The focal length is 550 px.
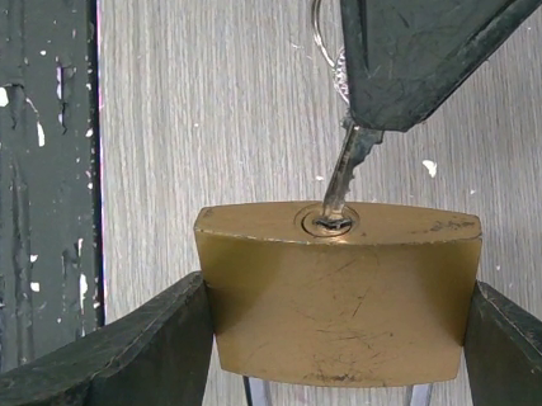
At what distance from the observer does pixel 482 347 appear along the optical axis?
0.122 metres

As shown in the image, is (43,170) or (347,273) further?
(43,170)

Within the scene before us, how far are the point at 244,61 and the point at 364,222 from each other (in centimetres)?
22.2

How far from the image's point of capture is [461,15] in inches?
3.64

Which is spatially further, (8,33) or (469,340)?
(8,33)

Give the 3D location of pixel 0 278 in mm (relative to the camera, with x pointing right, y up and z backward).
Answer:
(-156, -45, -343)

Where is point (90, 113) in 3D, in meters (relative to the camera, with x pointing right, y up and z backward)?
(-0.104, 0.052, -0.342)

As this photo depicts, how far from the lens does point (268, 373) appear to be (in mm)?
149

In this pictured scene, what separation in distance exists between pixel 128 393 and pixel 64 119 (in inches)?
11.05

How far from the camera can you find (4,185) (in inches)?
13.68

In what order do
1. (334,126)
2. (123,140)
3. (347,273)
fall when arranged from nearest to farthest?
(347,273), (334,126), (123,140)

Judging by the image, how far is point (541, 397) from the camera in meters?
0.084

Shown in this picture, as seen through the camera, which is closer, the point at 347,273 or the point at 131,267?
the point at 347,273

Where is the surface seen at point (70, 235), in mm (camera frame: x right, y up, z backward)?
(-115, -19, -338)

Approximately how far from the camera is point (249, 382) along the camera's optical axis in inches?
6.27

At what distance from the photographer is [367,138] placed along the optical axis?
116mm

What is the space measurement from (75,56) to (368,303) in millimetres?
280

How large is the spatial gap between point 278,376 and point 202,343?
0.025 metres

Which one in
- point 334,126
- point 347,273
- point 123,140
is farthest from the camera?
point 123,140

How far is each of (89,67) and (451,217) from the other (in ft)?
0.908

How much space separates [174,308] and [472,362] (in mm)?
74

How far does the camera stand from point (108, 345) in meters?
0.100

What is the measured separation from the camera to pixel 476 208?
0.297 m
